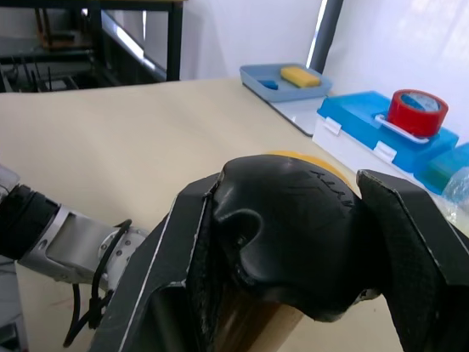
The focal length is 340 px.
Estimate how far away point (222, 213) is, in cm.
7.2
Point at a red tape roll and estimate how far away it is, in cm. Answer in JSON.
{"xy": [417, 114], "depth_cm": 55.8}
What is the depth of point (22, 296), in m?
0.343
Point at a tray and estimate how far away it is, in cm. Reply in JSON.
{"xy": [282, 83], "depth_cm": 87.3}
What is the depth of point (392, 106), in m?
0.596
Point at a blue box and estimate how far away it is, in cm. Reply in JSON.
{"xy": [371, 135], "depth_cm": 56.6}
